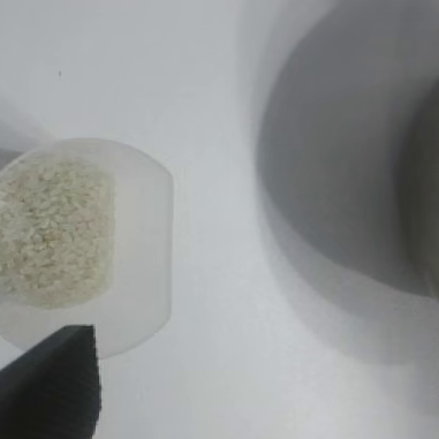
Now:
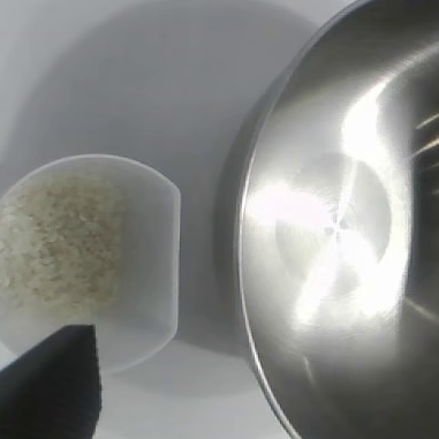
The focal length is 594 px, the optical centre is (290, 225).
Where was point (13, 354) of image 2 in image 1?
[6, 342]
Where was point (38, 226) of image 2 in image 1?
[30, 212]
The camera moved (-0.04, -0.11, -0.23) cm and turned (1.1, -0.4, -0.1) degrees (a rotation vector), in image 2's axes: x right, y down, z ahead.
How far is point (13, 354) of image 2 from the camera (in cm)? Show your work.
Same point in image 1: (6, 342)
Lens distortion: small
Corrected for the turn = (6, 342) rotated by (-1.1, 0.4, 0.1) degrees = (10, 353)
Shift in x = 10 − 13 = -3 px, too small to triangulate
Depth by eye ≈ 26.0 cm
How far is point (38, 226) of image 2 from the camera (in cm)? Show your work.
Same point in image 1: (30, 212)
Lens distortion: small
Corrected for the turn = (30, 212) rotated by (-1.1, 0.4, 0.1) degrees = (35, 223)
Shift in x = 35 − 38 = -3 px, too small to triangulate
Depth by eye ≈ 24.7 cm
